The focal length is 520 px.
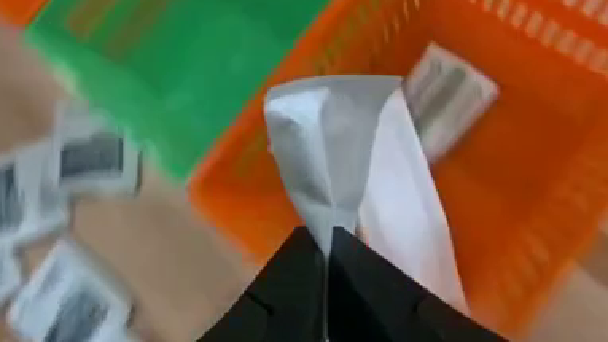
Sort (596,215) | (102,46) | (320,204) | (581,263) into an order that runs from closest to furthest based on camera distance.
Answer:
(320,204) < (596,215) < (581,263) < (102,46)

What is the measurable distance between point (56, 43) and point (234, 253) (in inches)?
4.88

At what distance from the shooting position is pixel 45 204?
0.259 m

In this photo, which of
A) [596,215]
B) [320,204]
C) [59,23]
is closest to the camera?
[320,204]

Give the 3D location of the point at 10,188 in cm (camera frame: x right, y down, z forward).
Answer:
(-15.6, 0.9, 26.6)

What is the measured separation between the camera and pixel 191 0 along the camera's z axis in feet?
0.872

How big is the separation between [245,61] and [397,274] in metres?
0.189

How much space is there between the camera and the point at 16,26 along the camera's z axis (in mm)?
217

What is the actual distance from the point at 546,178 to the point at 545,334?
0.198 ft

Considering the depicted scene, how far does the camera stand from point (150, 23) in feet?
0.858

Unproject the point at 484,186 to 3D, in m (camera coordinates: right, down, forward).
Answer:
(0.074, 0.006, 0.216)

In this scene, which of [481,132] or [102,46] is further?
[102,46]

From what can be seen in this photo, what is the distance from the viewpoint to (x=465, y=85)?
221mm

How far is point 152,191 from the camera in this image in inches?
9.86

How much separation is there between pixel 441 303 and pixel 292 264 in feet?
0.080

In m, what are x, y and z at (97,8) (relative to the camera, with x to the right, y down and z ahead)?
(-0.097, -0.076, 0.235)

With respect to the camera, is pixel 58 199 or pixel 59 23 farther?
pixel 58 199

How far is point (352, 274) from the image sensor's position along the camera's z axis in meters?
0.082

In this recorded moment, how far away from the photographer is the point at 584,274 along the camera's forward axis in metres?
0.204

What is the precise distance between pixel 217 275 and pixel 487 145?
0.131 metres

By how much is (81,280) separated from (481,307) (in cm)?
18.1

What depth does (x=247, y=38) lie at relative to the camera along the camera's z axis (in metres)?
0.255

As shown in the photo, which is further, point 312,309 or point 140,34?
point 140,34
